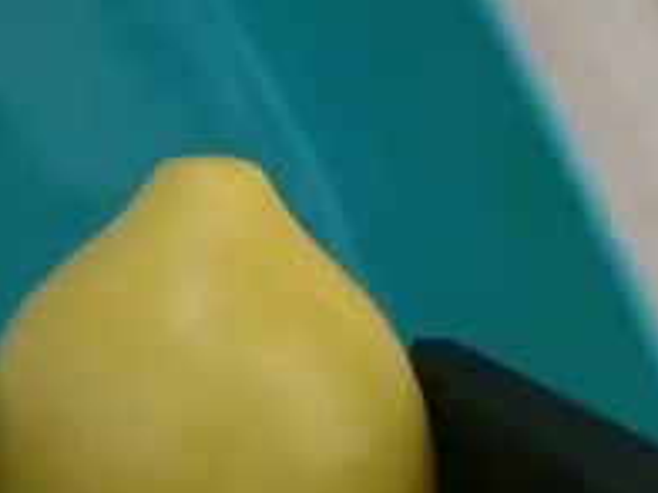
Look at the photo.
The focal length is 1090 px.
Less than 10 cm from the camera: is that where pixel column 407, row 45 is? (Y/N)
N.
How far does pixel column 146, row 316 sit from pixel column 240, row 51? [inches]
4.2 in or so.
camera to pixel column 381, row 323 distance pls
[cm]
The camera is 10.1 cm from pixel column 381, row 323.
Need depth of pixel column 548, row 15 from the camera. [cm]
It's roughly 21.0 cm from the lens.
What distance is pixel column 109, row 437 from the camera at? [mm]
86 mm, roughly.
